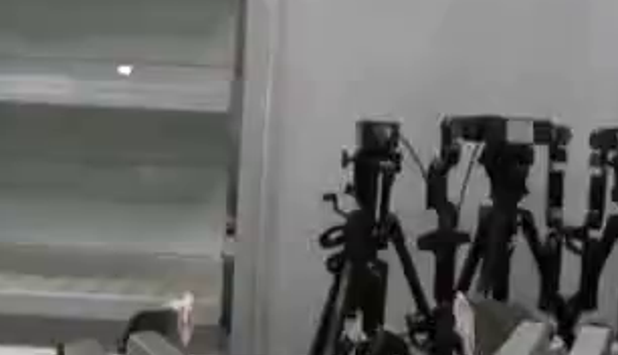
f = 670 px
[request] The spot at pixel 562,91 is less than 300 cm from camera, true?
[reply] yes
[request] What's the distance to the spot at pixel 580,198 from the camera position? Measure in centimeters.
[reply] 169.5 cm
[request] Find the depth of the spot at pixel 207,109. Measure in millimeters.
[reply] 1174 mm
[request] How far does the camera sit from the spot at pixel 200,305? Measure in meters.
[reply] 1.138 m
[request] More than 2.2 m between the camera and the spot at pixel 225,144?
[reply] no
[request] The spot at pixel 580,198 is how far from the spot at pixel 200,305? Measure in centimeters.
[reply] 105.1 cm
